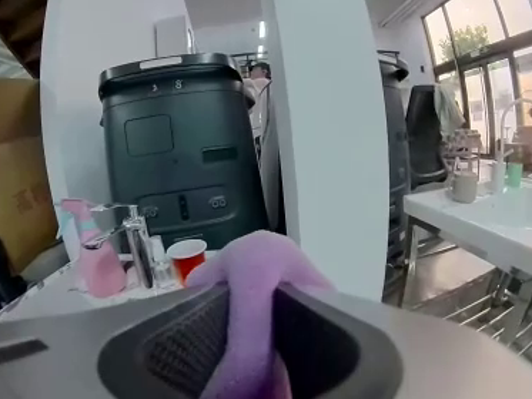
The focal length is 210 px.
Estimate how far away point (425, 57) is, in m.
4.075
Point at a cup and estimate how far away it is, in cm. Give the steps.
Position in the image: (187, 257)
Edge pixels: (172, 267), (205, 251)
Span in pixels = √((205 − 172)² + (267 − 251)²) = 37 px
True span ≈ 6.5 cm
Distance = focal length × true span ÷ span in pixels = 210 × 6.5 ÷ 37 = 36.9 cm
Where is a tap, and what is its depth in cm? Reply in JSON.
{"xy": [133, 232], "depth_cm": 35.2}
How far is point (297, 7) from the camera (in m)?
0.361
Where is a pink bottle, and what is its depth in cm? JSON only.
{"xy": [96, 260], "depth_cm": 33.4}
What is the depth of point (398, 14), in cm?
418.3
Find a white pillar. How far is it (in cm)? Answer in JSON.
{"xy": [311, 63], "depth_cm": 37.9}
